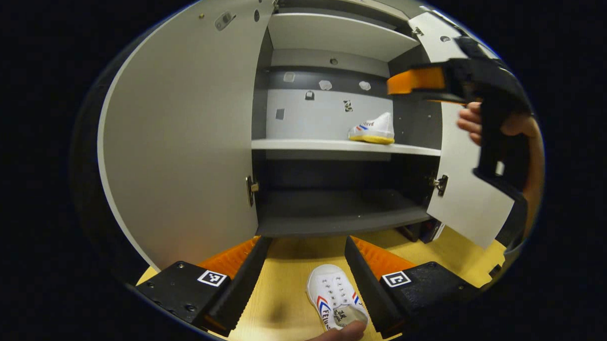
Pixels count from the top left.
Report the depth value at the spot at (397, 160). Report lengths in millimeters. No need to be exact. Number only.
Answer:
499
Can you tell if the spot at (214, 271) is more than 50 millimeters away from the camera? True or false?
Answer:
true
Under 200 millimeters from the camera, the spot at (292, 219)? True or false?
Answer:
false
How far from the camera would you say the spot at (380, 112) is? Report lengths in millimeters. No need to be exact. Number only.
Answer:
525
So how far away from us is the spot at (373, 78) in this picture? Report lengths in millimeters. No need to be exact. Number only.
Answer:
477
